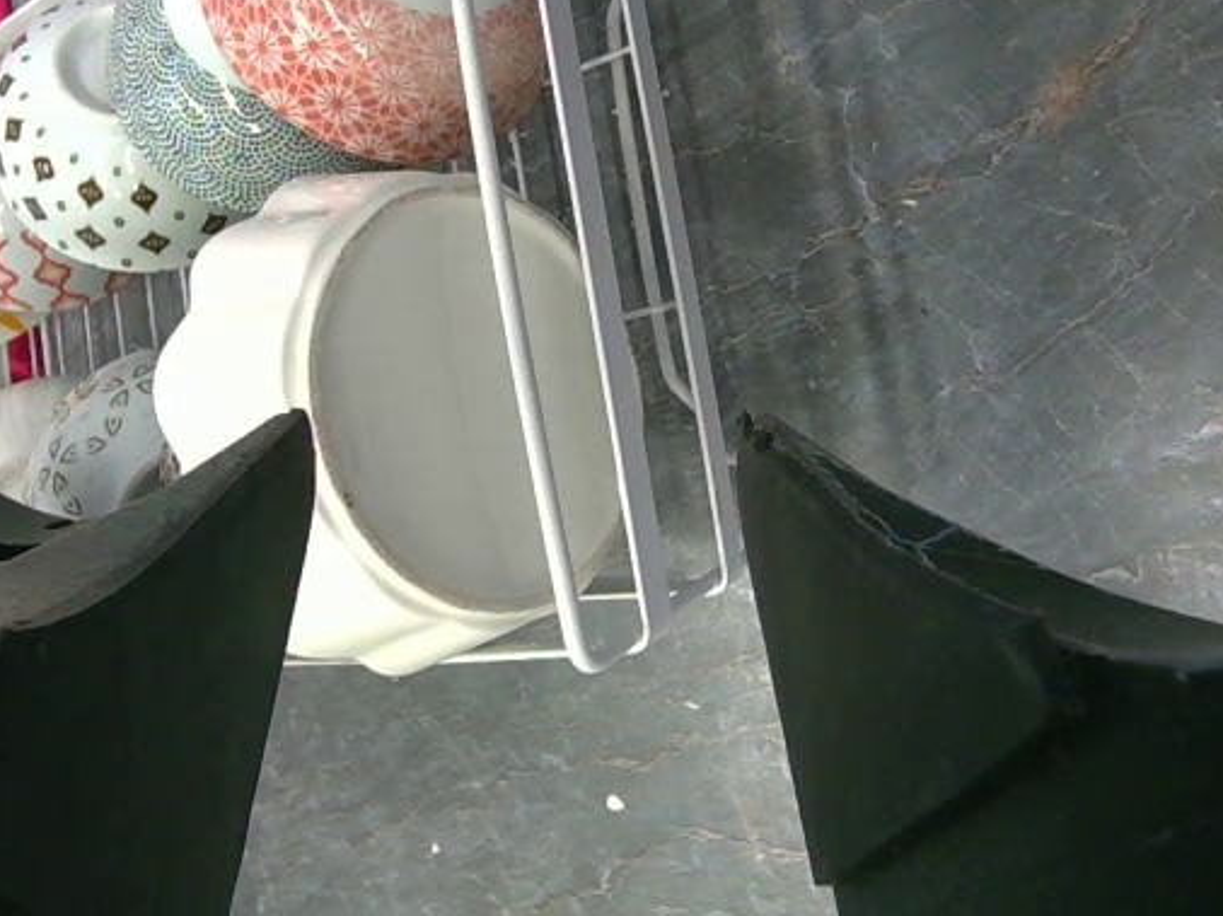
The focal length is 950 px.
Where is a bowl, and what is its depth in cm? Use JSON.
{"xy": [76, 180], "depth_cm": 33.2}
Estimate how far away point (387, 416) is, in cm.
21.1
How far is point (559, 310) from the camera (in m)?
0.25
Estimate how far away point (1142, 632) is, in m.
0.07
